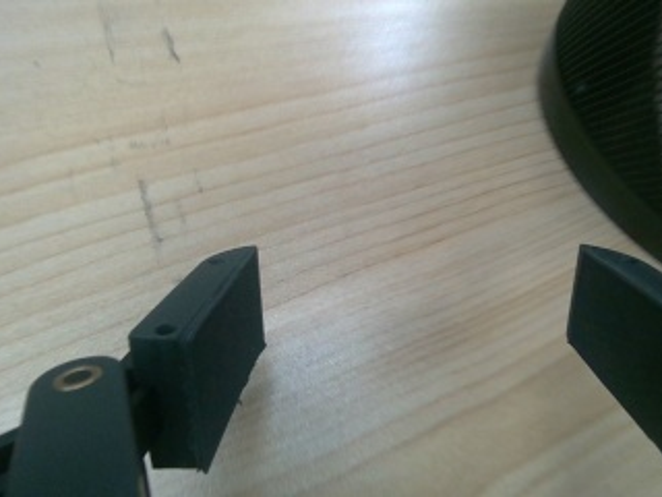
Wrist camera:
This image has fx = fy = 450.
Prompt: how far away is the point at 389,315 from the point at 468,170
I need it in cm. Format: JSON
Response: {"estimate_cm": 6.7}

Prompt: how far away is the point at 274,315 from the point at 79,85
I need it in cm. Format: JSON
Response: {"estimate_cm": 11.0}

Prompt: how far away is the point at 528,125 from the point at 660,158
I need it in cm. Format: JSON
Response: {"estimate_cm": 5.4}

Prompt: Please determine whether the point at 468,170 is closer to the camera than the point at 389,315. Format: JSON
Response: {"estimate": false}

Prompt: What's the depth to the point at 79,85, in cm? Format: JSON
Response: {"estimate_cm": 16.5}

Prompt: From where the camera stands, is the point at 580,257 or the point at 660,158 closer? Format: JSON
Response: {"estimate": "point at 580,257"}

Prompt: Looking at this photo, what's the depth of the point at 274,315, in cm? Format: JSON
Response: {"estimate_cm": 13.0}

Prompt: what depth is the point at 528,125 at
I need it in cm. Format: JSON
Response: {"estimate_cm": 17.9}

